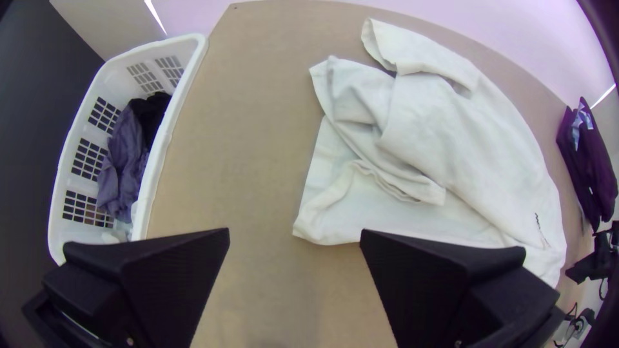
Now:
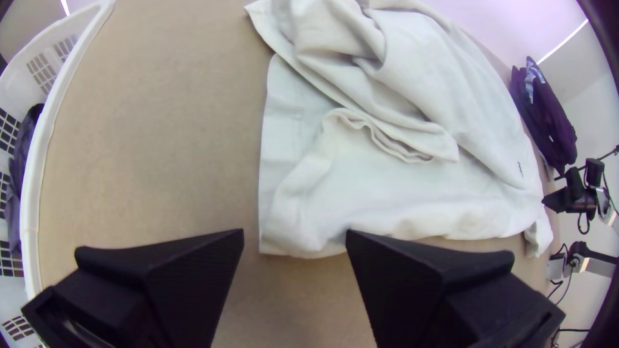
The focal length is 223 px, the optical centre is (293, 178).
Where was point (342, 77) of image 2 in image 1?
[359, 140]
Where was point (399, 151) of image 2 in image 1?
[396, 192]
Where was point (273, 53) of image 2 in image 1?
[324, 114]
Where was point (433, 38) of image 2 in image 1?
[439, 107]
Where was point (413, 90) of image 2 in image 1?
[405, 153]
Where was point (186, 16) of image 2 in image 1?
[268, 68]
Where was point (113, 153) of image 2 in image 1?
[218, 164]
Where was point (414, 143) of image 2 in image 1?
[404, 188]
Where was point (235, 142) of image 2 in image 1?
[292, 171]
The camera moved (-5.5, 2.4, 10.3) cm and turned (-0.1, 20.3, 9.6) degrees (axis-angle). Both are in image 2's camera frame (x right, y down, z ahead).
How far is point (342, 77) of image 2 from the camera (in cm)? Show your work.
In image 1: (359, 140)
Lens distortion: too large to triangulate
Estimated depth ≈ 14.3 cm
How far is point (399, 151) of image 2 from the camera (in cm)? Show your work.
In image 1: (396, 192)
Lens distortion: too large to triangulate
Estimated depth ≈ 16.1 cm
